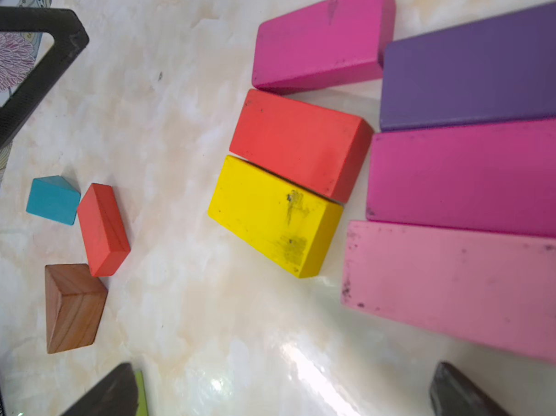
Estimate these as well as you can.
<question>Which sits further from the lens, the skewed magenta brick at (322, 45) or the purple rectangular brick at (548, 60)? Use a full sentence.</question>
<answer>As for the purple rectangular brick at (548, 60) and the skewed magenta brick at (322, 45), the farther away is the skewed magenta brick.</answer>
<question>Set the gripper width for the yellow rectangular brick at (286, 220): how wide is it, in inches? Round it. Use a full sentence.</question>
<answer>The estimated width of the yellow rectangular brick at (286, 220) is 1 in.</answer>
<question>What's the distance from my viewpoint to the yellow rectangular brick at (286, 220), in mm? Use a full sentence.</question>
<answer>The z-distance from the camera to the yellow rectangular brick at (286, 220) is 124 mm.</answer>
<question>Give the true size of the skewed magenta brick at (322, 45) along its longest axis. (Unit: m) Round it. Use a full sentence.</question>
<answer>The true length of the skewed magenta brick at (322, 45), not its pixel size, is 0.06 m.</answer>
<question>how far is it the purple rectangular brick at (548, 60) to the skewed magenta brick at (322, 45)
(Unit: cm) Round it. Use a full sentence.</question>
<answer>Between the purple rectangular brick at (548, 60) and the skewed magenta brick at (322, 45), the distance is 7 cm.</answer>
